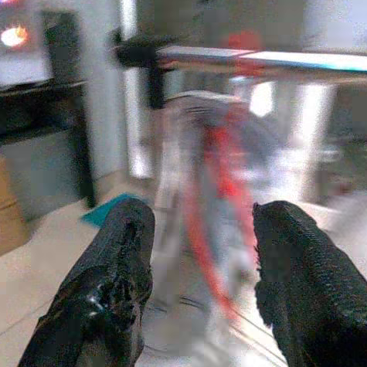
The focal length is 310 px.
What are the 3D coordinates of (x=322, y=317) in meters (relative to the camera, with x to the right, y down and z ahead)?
(0.027, 0.026, 0.061)

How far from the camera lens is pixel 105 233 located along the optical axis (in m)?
0.076

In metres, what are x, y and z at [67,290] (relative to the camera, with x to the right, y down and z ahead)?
(-0.023, 0.021, 0.062)

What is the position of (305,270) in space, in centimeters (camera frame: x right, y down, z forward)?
(2.7, 1.9, 6.9)

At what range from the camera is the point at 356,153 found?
88.3cm

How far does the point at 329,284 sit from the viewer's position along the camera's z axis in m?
0.063

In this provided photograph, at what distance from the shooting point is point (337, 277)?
6.4cm

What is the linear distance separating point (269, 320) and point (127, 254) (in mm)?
43

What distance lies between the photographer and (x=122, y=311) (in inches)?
2.49

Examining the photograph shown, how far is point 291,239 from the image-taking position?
75mm

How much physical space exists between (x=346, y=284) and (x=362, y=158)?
955mm

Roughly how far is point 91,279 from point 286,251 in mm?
45

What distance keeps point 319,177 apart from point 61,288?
3.041 ft

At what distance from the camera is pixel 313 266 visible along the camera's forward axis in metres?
0.068

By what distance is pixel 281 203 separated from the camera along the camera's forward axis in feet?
0.286

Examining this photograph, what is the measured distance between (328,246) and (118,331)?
4.9cm

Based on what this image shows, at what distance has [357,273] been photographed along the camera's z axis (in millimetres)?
65
